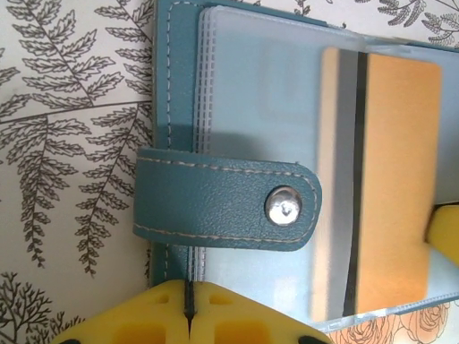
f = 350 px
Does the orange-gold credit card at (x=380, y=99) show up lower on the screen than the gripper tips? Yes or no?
No.
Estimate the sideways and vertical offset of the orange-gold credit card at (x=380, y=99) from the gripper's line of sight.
To aim the arm at the orange-gold credit card at (x=380, y=99), jog it 64 mm to the right and 43 mm up.
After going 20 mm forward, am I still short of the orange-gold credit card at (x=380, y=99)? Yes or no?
Yes
